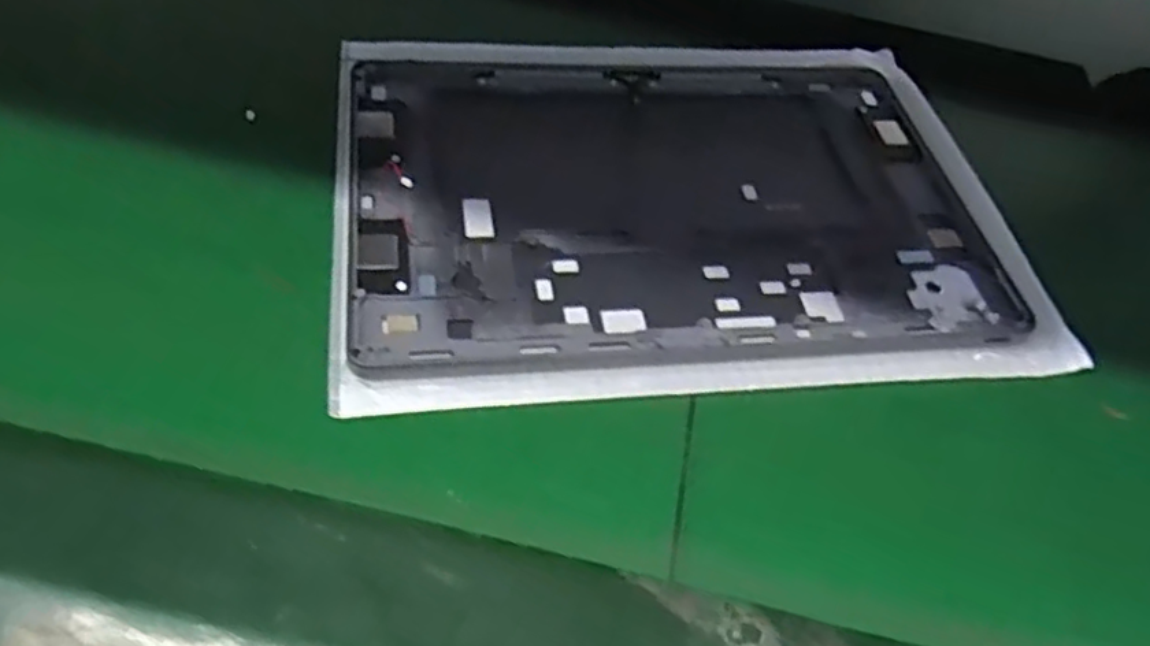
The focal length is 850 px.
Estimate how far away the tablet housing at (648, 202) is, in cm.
35.2
